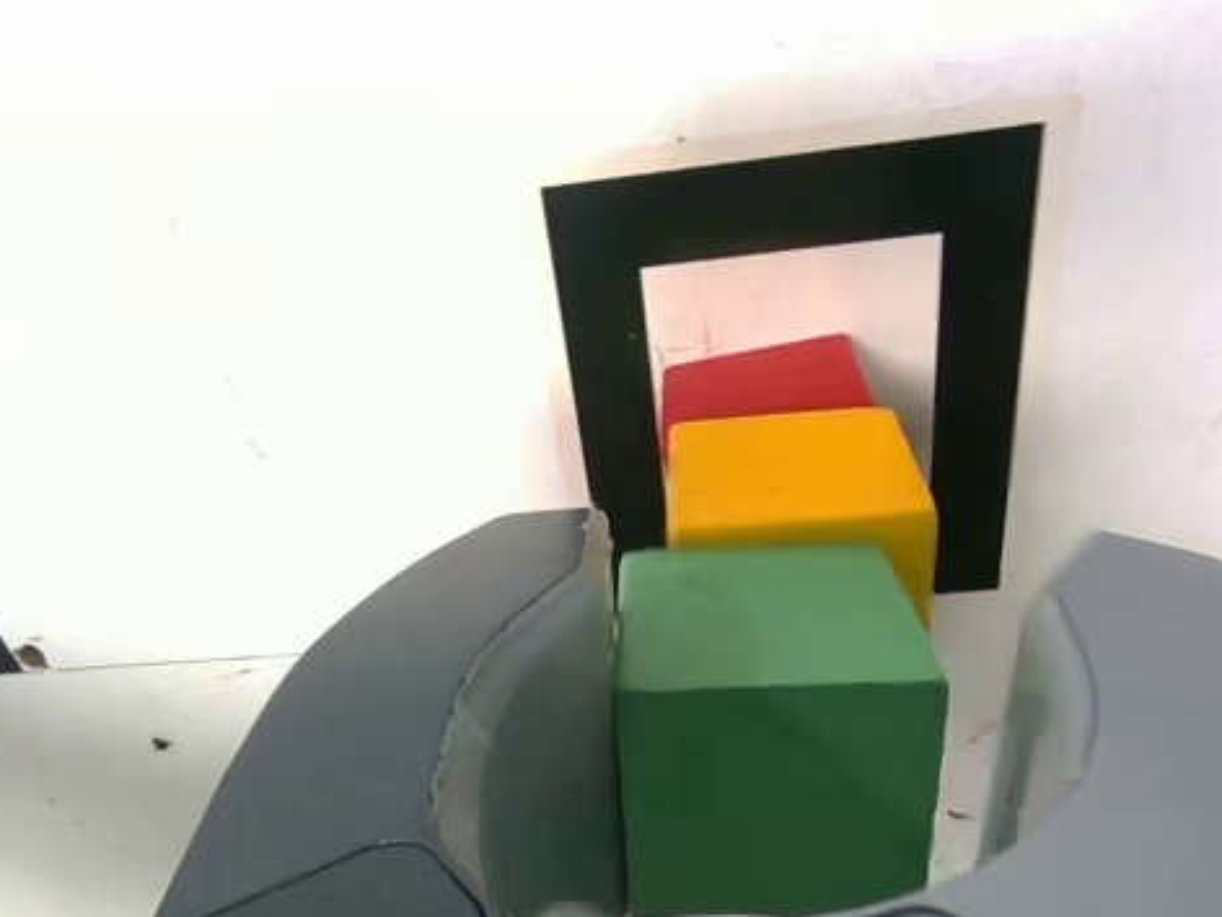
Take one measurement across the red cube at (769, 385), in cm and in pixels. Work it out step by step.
True size ≈ 4.1 cm
Edges: (662, 409), (859, 366)
Size in the image = √((859 - 662)² + (409 - 366)²) = 202 px
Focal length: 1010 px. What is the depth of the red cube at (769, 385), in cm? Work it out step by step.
Distance = focal length · true size / size in the image = 1010 · 4.1 / 202 = 20.5 cm
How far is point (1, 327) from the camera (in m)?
0.227
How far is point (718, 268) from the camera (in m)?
0.210
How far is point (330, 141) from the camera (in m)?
0.200
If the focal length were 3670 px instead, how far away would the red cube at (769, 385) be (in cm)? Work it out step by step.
Distance = focal length · true size / size in the image = 3670 · 4.1 / 202 = 74.5 cm
